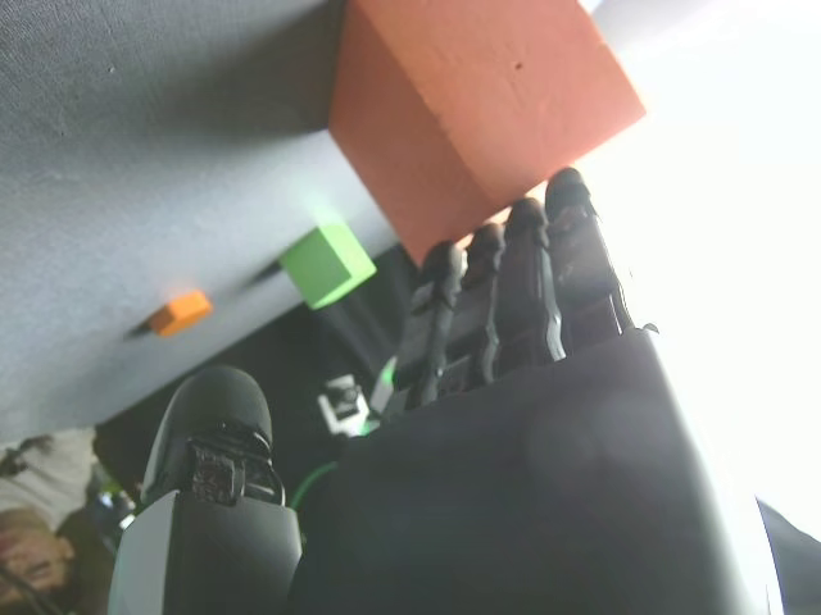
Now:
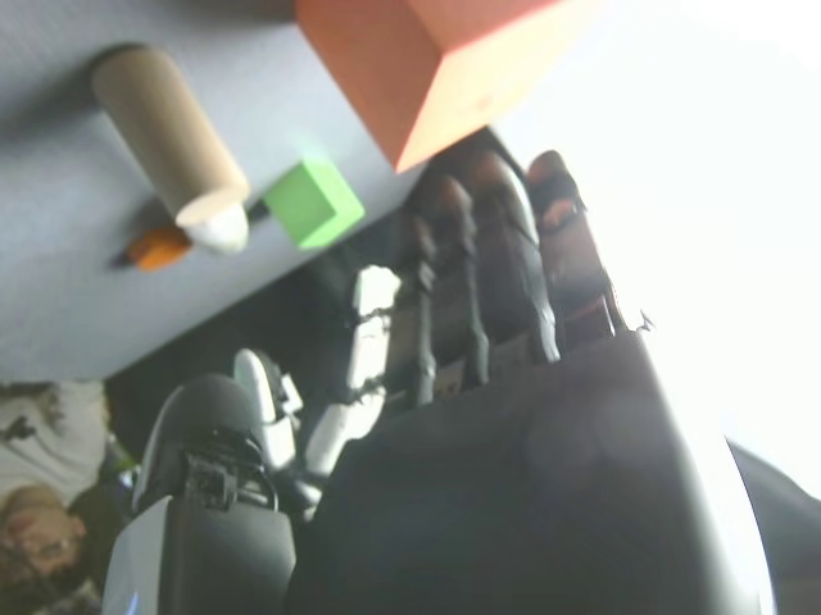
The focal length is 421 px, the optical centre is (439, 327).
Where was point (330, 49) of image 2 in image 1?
[362, 160]
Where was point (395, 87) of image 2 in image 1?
[430, 211]
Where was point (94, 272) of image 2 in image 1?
[114, 343]
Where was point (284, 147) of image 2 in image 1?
[301, 219]
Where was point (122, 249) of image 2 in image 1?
[143, 320]
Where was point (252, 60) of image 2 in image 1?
[283, 161]
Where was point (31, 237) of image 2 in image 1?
[63, 326]
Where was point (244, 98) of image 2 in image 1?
[272, 190]
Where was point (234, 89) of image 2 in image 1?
[264, 184]
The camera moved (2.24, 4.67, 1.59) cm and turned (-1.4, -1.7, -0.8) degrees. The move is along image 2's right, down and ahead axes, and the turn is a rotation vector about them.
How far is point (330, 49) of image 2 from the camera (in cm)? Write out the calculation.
Match in image 1: (362, 160)
Lens distortion: small
Without the rotation = (362, 160) rotated by (1.4, 1.7, 0.8) degrees = (377, 148)
Shift in y = 148 − 49 = 99 px
Pixels from centre = 148 − 327 = -179 px
Depth = (focal length × move down − pixels from centre × move ahead) ÷ shift = (421 × 4.67 − (-179) × 1.59) ÷ 99 = (1966.07 − (-284.61)) ÷ 99 = 2250.68 ÷ 99 = 22.7 cm
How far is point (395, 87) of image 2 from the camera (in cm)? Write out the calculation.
Match in image 1: (430, 211)
Lens distortion: small
Without the rotation = (430, 211) rotated by (1.4, 1.7, 0.8) degrees = (444, 200)
Shift in y = 200 − 87 = 113 px
Pixels from centre = 200 − 327 = -127 px
Depth = (focal length × move down − pixels from centre × move ahead) ÷ shift = (421 × 4.67 − (-127) × 1.59) ÷ 113 = (1966.07 − (-201.93)) ÷ 113 = 2168 ÷ 113 = 19.2 cm
